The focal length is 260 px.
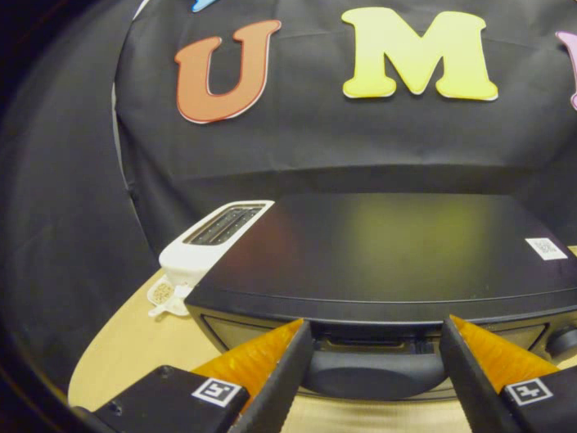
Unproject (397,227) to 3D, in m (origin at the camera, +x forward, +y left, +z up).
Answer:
(0.226, -0.099, -0.011)

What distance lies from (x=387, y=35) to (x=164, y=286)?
77.4 cm

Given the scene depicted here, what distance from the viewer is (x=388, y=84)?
0.47 m

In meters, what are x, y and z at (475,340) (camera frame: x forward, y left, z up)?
(0.085, -0.081, -0.068)

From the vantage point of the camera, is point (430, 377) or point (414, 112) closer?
point (430, 377)

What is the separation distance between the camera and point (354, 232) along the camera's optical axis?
231 millimetres

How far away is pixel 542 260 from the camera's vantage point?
0.420ft

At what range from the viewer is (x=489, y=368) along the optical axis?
0.06 meters

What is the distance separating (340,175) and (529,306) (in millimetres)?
489

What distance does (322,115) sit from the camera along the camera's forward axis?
0.53m

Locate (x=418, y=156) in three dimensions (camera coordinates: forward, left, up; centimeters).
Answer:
(49.0, -26.3, 14.8)

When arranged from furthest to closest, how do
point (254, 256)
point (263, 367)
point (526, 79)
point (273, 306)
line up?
point (526, 79)
point (254, 256)
point (273, 306)
point (263, 367)

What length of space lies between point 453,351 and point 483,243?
129mm

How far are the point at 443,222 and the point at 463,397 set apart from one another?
193mm

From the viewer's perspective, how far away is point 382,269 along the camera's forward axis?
0.17 metres

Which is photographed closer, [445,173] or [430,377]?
[430,377]

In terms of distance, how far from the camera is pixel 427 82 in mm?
434

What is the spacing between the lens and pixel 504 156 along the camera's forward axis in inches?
16.43

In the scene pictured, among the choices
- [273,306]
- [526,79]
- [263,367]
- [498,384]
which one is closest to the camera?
[498,384]

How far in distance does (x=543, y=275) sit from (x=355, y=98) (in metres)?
0.51

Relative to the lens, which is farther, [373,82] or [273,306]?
[373,82]

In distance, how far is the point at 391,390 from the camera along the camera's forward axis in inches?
4.05

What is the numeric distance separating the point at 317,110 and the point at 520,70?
1.636 ft
